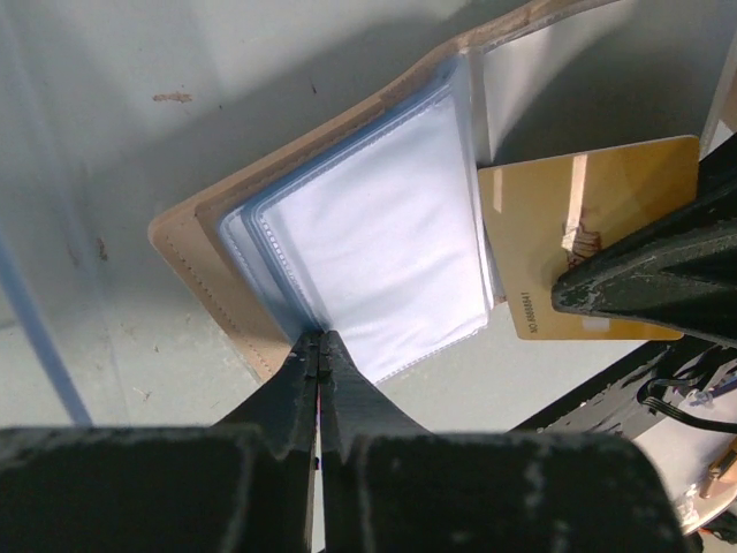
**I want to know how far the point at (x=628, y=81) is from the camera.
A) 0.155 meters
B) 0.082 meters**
A) 0.155 meters

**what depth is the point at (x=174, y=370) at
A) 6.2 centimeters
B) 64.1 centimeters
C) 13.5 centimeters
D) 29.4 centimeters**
C) 13.5 centimeters

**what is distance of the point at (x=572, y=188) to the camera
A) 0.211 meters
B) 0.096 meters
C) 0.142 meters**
C) 0.142 meters

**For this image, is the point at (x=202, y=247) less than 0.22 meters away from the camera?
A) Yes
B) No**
A) Yes

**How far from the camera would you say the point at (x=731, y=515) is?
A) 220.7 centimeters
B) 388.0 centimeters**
B) 388.0 centimeters

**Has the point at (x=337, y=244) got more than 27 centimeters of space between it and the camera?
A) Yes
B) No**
B) No

